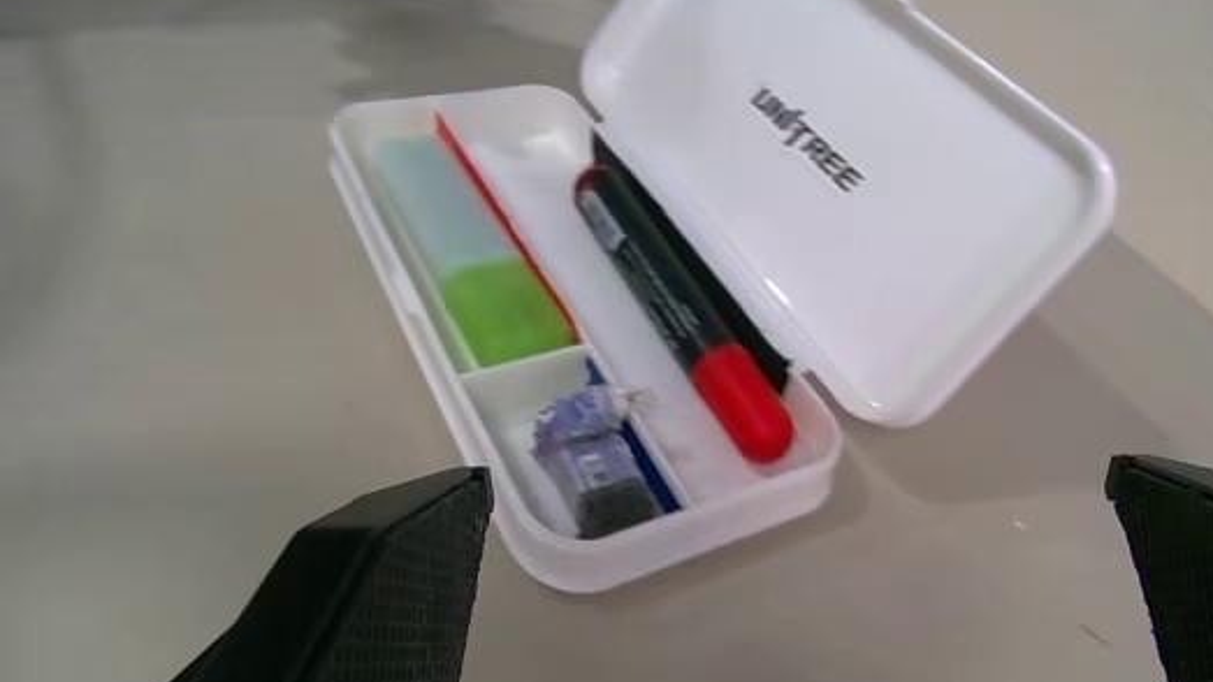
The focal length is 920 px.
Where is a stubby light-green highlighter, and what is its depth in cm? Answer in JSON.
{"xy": [506, 316], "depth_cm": 25.6}
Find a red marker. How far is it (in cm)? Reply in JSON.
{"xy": [720, 363], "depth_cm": 25.4}
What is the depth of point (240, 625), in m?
0.065
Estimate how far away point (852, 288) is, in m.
0.259
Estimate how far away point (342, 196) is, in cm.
29.6
